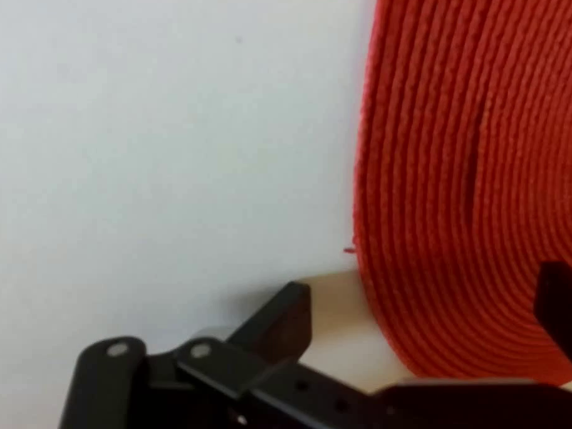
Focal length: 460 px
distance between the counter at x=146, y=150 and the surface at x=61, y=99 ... 19 millimetres
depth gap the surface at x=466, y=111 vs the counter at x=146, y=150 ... 26 millimetres
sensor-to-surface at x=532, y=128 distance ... 151 millimetres
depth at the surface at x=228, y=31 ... 105 millimetres
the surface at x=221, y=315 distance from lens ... 141 millimetres
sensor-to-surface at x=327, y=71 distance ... 119 millimetres
